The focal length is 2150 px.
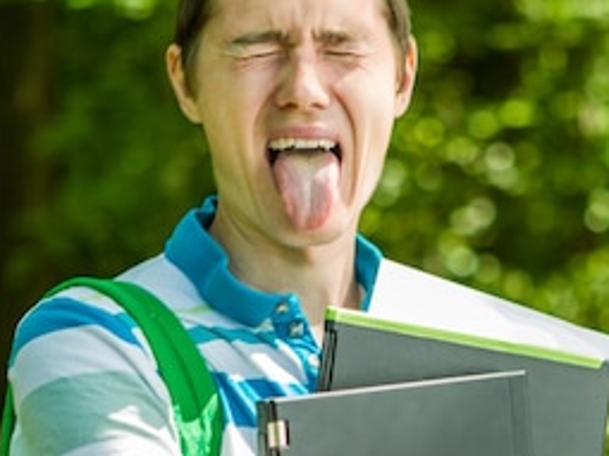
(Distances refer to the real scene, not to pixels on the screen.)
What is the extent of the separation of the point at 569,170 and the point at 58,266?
3988mm

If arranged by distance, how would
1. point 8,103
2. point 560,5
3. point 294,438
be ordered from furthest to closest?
point 8,103, point 560,5, point 294,438

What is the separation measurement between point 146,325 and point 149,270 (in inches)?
5.6

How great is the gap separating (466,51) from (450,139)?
0.69 meters

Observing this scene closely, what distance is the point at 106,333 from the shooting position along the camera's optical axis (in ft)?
6.54

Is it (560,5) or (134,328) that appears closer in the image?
(134,328)

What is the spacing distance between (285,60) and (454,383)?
38cm

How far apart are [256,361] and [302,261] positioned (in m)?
0.15

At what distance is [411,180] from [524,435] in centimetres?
874

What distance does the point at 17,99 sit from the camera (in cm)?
1613

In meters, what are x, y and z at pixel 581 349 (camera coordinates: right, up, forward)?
(0.28, -0.12, 2.14)

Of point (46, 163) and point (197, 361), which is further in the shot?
point (46, 163)

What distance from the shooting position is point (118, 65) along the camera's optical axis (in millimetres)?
13115

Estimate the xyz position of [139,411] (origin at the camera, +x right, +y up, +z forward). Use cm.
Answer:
(-15, -17, 195)

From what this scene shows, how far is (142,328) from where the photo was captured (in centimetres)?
202

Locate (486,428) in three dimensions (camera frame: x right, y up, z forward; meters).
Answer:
(0.17, -0.19, 1.98)

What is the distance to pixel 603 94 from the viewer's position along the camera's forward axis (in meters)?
11.4

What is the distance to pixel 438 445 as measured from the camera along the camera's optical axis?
1.96 metres

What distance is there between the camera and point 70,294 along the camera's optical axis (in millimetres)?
2043

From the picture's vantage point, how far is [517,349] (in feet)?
6.57

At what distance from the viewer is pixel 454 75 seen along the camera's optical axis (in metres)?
11.8

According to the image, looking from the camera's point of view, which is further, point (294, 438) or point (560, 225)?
point (560, 225)

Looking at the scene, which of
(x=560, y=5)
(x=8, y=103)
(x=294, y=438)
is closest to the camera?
(x=294, y=438)
